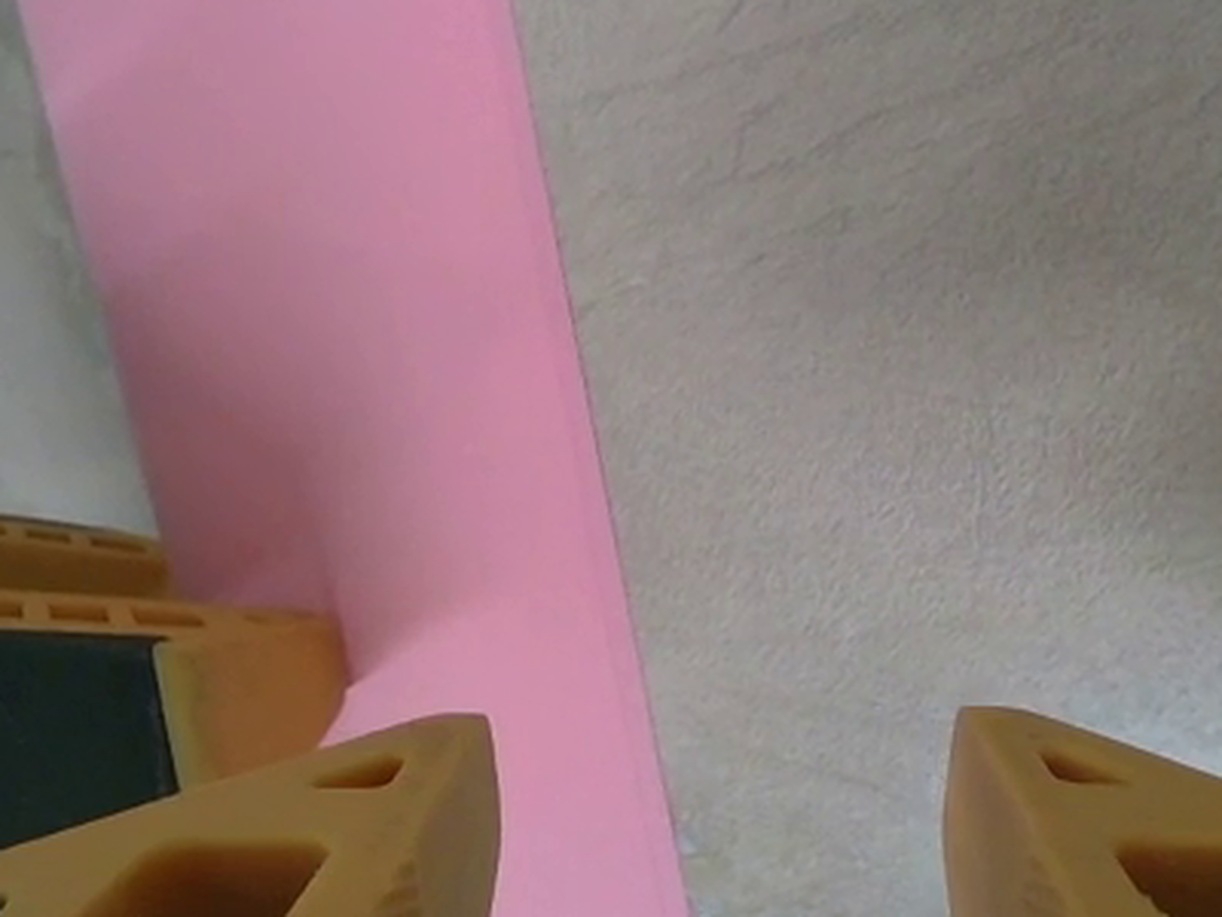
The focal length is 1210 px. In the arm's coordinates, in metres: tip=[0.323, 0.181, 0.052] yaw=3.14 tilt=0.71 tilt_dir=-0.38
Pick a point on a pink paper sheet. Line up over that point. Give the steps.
Pink paper sheet: at (285, 87)
Spot straight below the gripper: (977, 590)
Error right in the image: about -0.119 m
Error up in the image: about 0.050 m
Image right, in the arm's axes = (cos(yaw), sin(yaw)) = (cos(3.14), sin(3.14)) = (-1.000, 0.002)
Image up, in the arm's axes = (-sin(yaw), cos(yaw)) = (-0.002, -1.000)
Move = error right * image right + error up * image up = -0.119 * (-1.000, 0.002) + 0.050 * (-0.002, -1.000) = (0.119, -0.050) m
Goal = tip + move = (0.323, 0.181) + (0.119, -0.050) = (0.442, 0.131) m
Length of the move = sqrt(0.119^2 + (-0.050)^2) = 0.129 m
Lined up already (within 0.02 m)? 0.129 >= 0.02, so no
